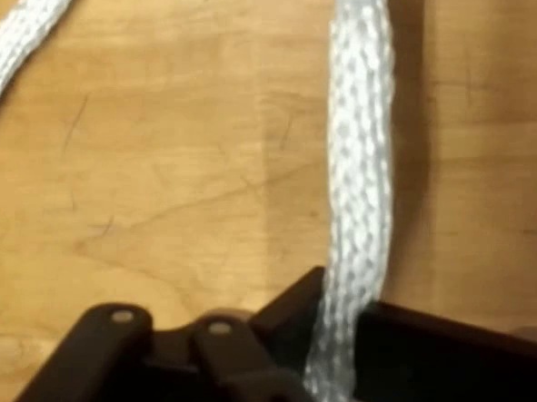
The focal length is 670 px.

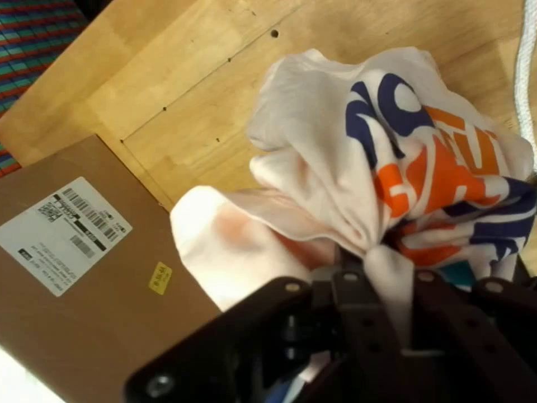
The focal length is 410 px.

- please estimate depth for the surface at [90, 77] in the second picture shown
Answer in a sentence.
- The surface at [90, 77] in the second picture shown sits about 621 mm away.
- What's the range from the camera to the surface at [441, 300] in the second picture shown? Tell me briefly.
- Estimated at 111 mm.
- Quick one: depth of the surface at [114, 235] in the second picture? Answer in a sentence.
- Its depth is about 603 mm.
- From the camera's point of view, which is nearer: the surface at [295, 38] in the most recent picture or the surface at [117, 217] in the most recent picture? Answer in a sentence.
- Pretty sure it's the surface at [295, 38] in the most recent picture.
